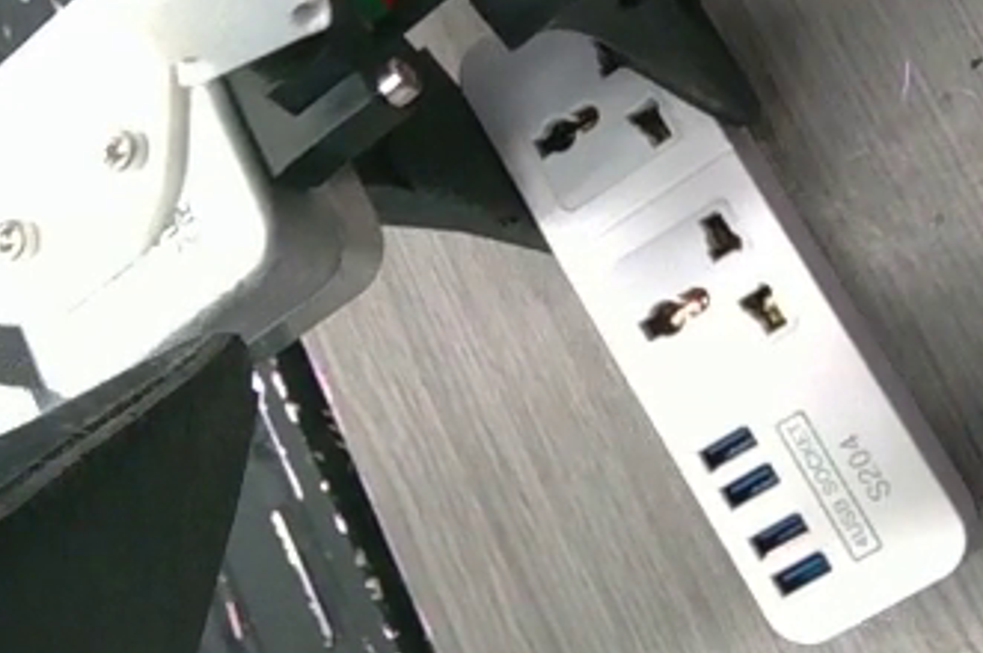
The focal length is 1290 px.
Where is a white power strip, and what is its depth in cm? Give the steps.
Pixel: (833, 497)
Opposite edges: (620, 363), (816, 251)
Size in pixels = sqrt((816 - 620)**2 + (363 - 251)**2) = 226 px
Physical size ~ 5.1 cm
Depth = focal length * physical size / size in pixels = 1290 * 5.1 / 226 = 29.1 cm
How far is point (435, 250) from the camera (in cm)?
34.1
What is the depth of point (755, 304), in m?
0.284
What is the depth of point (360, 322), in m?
0.346
